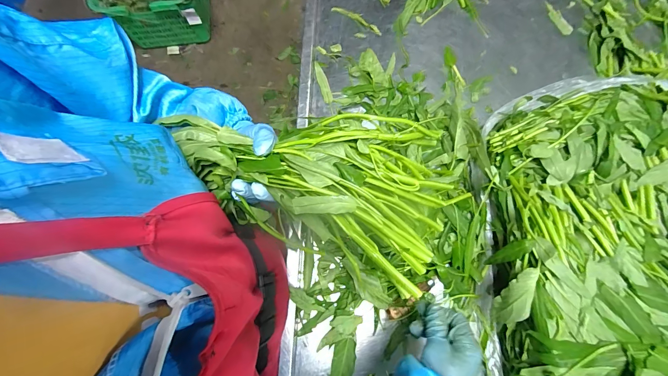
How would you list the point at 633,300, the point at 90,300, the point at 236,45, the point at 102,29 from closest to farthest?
the point at 90,300, the point at 102,29, the point at 633,300, the point at 236,45

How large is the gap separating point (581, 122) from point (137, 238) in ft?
1.879

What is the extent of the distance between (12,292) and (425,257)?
0.298 m

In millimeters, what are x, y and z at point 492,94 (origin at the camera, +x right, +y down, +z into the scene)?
(314, -184, 601)

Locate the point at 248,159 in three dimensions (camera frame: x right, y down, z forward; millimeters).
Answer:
(-91, -31, 324)

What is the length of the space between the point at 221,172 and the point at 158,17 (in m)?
1.314

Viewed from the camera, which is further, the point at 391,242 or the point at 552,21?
the point at 552,21

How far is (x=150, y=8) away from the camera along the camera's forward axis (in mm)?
1206

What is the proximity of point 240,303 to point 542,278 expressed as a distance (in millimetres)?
384

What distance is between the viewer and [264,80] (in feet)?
4.653

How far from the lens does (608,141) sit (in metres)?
0.433

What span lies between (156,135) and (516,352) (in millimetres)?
532

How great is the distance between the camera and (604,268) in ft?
1.291

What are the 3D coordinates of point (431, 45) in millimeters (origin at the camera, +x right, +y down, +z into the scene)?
(198, -289, 616)

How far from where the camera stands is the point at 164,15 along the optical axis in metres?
1.245

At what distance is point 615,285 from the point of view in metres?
0.385

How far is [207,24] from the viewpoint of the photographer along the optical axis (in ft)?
4.322

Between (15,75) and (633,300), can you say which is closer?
(15,75)

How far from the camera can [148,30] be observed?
131.9cm

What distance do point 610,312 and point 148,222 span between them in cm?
52.3

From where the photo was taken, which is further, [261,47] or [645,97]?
[261,47]

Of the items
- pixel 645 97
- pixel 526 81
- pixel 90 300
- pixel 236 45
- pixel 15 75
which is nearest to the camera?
pixel 90 300

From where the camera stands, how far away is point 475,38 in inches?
24.52
